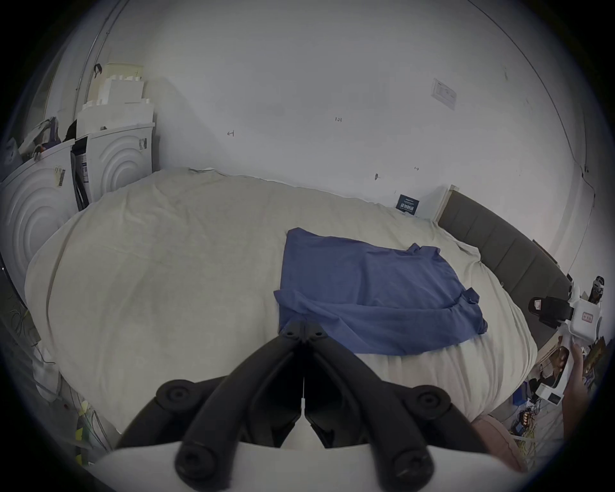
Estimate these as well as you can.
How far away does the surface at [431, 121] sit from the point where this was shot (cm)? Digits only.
84.4
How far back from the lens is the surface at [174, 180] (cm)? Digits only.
72.7
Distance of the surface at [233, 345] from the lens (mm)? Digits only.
238
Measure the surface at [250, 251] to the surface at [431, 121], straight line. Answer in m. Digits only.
1.364
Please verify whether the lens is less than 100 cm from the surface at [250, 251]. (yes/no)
Yes.
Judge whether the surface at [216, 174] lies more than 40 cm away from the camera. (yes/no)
Yes.
